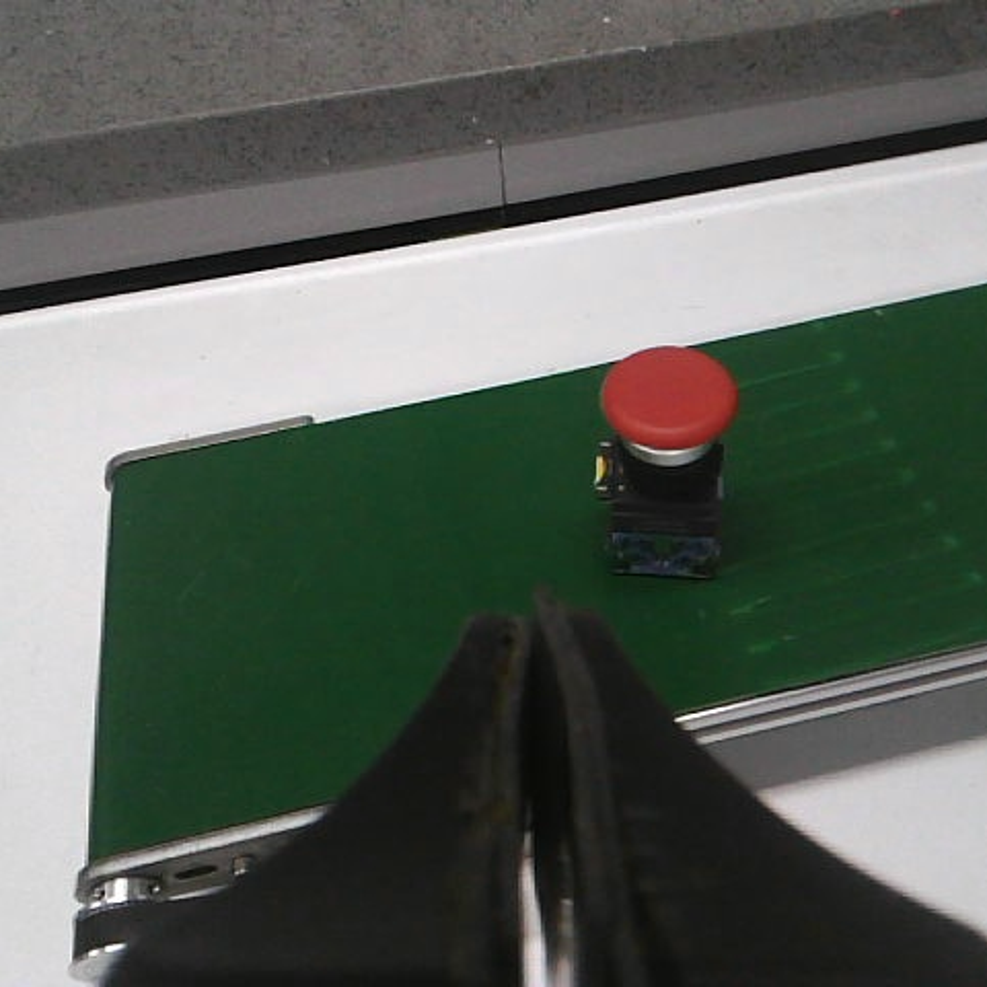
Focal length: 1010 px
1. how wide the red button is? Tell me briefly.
Probably around 37 mm.
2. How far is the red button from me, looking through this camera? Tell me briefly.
Roughly 278 mm from the viewpoint.
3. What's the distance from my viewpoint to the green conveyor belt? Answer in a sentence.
The camera is 353 mm from the green conveyor belt.
